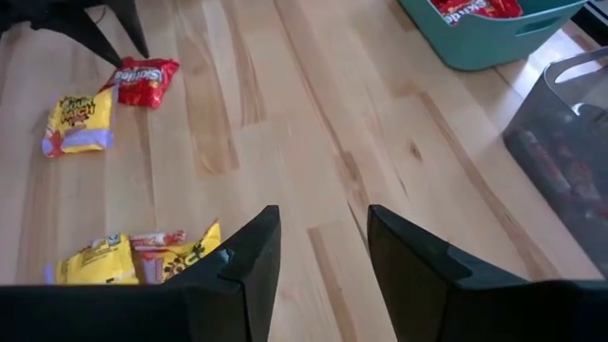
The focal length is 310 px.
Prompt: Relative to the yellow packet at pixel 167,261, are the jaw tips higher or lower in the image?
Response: higher

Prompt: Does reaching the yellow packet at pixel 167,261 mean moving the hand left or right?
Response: left

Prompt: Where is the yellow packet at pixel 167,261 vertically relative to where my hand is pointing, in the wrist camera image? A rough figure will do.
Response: down 10 cm

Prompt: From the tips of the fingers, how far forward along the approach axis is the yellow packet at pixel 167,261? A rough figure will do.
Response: 11 cm

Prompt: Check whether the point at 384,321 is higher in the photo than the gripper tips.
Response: no

